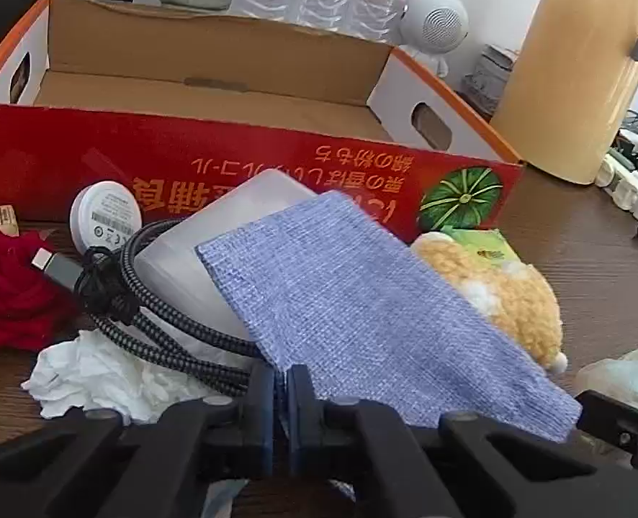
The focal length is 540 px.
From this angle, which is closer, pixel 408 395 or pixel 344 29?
pixel 408 395

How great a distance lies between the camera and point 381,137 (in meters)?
0.477

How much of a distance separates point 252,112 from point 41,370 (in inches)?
12.53

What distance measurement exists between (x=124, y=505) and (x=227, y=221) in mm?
173

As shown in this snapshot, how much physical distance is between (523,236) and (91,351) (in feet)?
1.122

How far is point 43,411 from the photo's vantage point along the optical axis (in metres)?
0.177

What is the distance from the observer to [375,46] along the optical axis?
48.6cm

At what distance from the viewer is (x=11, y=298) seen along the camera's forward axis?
0.186 meters

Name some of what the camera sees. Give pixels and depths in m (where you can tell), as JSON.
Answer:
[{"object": "round white puck", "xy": [106, 216], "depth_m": 0.248}, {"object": "white tissue wad", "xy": [90, 381], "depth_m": 0.177}, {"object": "red cardboard box", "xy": [212, 165], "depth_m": 0.277}, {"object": "braided cable", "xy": [197, 330]}, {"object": "purple cloth pouch", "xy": [356, 309], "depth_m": 0.194}]

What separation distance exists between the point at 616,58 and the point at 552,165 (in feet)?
0.444

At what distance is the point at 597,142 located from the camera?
51.9cm

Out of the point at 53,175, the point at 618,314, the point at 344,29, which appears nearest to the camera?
the point at 53,175

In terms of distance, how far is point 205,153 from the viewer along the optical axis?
27.2 cm

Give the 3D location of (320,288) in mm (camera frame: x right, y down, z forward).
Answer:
(0, 11, 192)

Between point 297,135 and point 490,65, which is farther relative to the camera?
point 490,65

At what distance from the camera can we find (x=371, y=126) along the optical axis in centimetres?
48.9

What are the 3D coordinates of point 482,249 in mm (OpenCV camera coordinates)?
(104, -6, 333)

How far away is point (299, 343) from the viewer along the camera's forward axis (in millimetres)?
173
